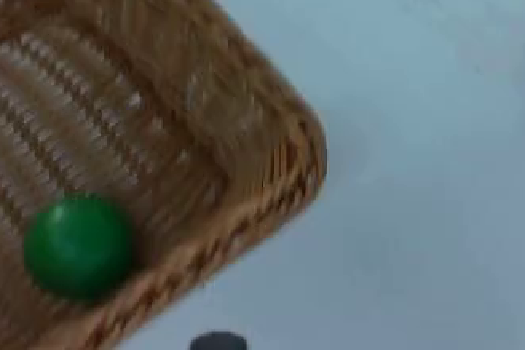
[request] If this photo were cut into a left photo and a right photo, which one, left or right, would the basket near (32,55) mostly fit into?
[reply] Left
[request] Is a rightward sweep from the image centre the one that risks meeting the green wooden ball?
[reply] No
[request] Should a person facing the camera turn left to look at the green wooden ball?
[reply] No
